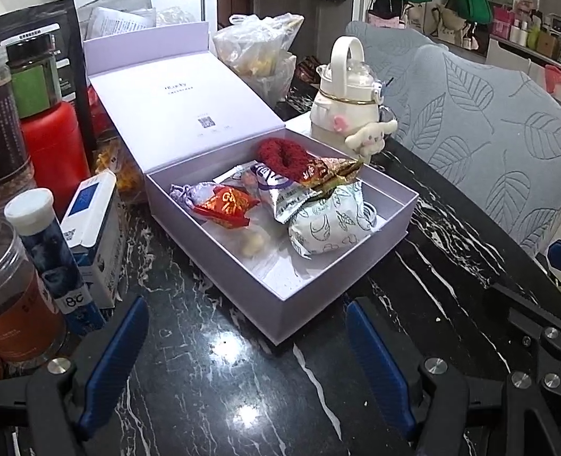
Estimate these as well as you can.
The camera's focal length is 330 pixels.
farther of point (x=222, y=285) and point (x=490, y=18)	Point (x=490, y=18)
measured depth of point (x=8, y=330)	6.6 inches
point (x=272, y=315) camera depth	9.5 inches
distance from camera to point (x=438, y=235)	15.1 inches
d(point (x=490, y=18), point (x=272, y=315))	109.9 inches
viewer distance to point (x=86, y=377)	2.6 inches
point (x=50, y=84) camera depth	9.0 inches
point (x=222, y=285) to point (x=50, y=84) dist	10.1 inches
